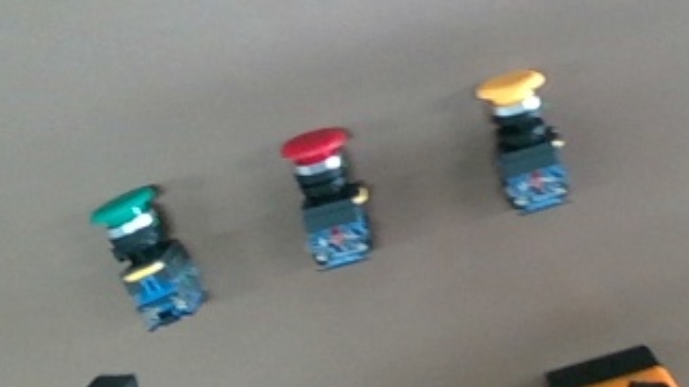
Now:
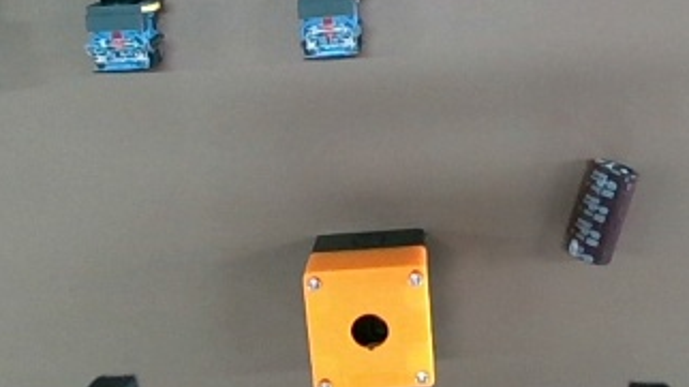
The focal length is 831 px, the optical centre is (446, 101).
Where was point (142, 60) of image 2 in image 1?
[363, 250]
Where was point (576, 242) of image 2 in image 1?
out of view
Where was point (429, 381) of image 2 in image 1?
out of view
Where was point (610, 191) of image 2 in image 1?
out of view
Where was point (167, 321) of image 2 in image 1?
out of view
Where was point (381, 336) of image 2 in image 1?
out of view
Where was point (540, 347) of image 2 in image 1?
out of view
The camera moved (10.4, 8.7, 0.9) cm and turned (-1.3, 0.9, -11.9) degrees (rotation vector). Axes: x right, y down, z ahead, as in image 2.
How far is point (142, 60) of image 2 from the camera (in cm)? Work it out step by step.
Same point in image 1: (363, 250)
Lens distortion: small
With the camera's turn undone = (363, 250) rotated by (1.3, -0.9, 11.9) degrees = (323, 209)
Disparity in x = 323 − 142 = 181 px
Pixels from centre = 323 − 446 = -123 px
Depth = (focal length × move right − pixels from centre × move ahead) ÷ disparity = (831 × 10.4 − (-123) × 0.9) ÷ 181 = (8642.4 − (-110.7)) ÷ 181 = 8753.1 ÷ 181 = 48.4 cm
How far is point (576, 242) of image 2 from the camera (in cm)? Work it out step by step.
Same point in image 1: out of view, so can't triangulate
Depth ≈ 52.2 cm
